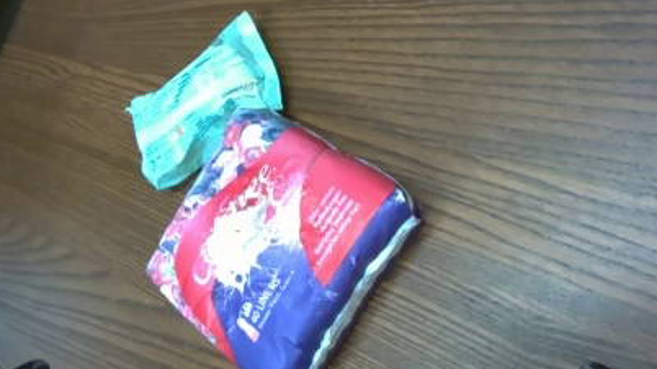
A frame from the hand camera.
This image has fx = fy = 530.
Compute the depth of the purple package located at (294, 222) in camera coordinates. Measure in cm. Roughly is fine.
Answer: 28 centimetres
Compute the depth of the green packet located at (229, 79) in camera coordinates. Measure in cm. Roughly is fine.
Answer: 36 centimetres
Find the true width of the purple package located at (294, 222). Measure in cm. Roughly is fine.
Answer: 12 centimetres
